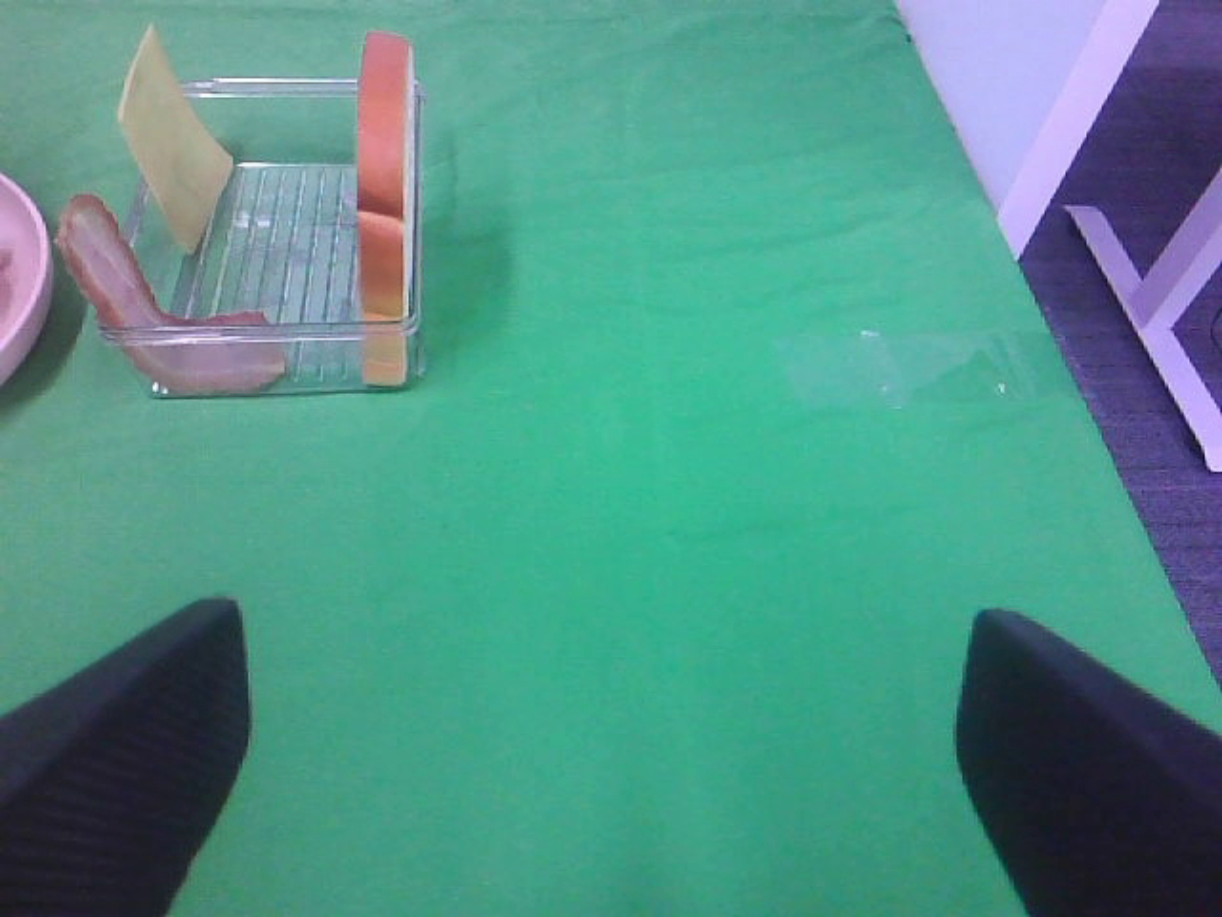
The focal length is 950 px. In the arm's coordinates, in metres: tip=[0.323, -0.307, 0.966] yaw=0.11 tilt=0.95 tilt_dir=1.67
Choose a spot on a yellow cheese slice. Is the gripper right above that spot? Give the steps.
Yellow cheese slice: at (167, 132)
Spot straight below the gripper: (581, 915)
Offset right in the picture ≈ -0.203 m
Offset up in the picture ≈ 0.339 m
Picture right, in the arm's axes = (cos(yaw), sin(yaw)) = (cos(0.11), sin(0.11)) = (0.994, 0.110)
Picture up, in the arm's axes = (-sin(yaw), cos(yaw)) = (-0.110, 0.994)
Move = offset right · picture right + offset up · picture up = -0.203 · (0.994, 0.110) + 0.339 · (-0.110, 0.994) = (-0.239, 0.315) m
Target = tip + move = (0.323, -0.307) + (-0.239, 0.315) = (0.084, 0.008) m
Length of the move = √((-0.239)² + 0.315²) = 0.395 m
Lined up (within 0.02 m)? 0.395 ≥ 0.02, so no
